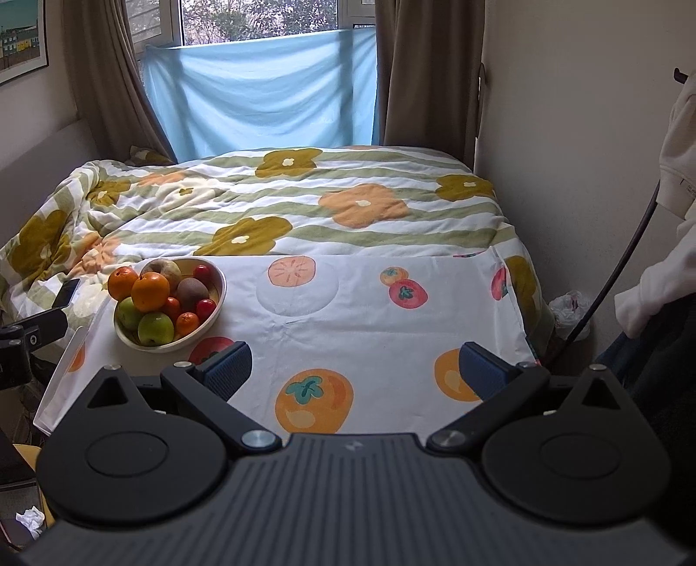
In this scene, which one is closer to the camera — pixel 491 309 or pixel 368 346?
pixel 368 346

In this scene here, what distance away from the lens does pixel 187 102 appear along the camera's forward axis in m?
1.46

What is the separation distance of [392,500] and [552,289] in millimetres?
1140

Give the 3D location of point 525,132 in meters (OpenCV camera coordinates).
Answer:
(0.656, -0.510, 1.024)

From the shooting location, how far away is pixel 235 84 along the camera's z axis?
1.44 metres

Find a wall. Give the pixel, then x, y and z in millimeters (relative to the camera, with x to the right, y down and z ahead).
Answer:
(565,153), at (673, -359, 815)

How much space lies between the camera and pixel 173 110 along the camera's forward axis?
1473 mm

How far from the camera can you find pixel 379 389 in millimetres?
371

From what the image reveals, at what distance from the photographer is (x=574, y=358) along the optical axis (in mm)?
810

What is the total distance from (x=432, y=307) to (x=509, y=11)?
128.0 cm

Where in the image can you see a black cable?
(618,270)

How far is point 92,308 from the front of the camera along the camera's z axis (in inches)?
26.76

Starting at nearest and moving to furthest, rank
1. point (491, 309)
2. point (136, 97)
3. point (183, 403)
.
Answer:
point (183, 403)
point (491, 309)
point (136, 97)

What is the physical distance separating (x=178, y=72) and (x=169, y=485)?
1929 mm

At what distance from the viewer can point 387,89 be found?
1433 millimetres

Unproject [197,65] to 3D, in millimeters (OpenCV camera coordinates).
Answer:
(-820, -1075, 1334)

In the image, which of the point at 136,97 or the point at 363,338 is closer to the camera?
the point at 363,338

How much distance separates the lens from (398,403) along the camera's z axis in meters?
0.35

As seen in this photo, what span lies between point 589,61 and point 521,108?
434mm
